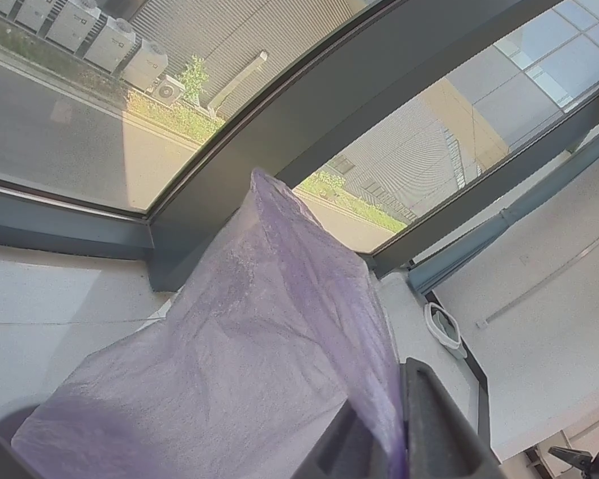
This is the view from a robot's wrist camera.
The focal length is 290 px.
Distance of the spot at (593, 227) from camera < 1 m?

no

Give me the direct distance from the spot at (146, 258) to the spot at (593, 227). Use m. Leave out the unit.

3.27

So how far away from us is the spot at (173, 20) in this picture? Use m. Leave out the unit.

0.37

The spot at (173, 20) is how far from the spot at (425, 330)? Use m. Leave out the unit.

2.23

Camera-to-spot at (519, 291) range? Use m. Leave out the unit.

2.24

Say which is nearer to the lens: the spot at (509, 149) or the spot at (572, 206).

spot at (509, 149)

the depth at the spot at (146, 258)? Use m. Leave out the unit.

0.66

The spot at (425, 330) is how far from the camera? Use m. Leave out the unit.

2.02

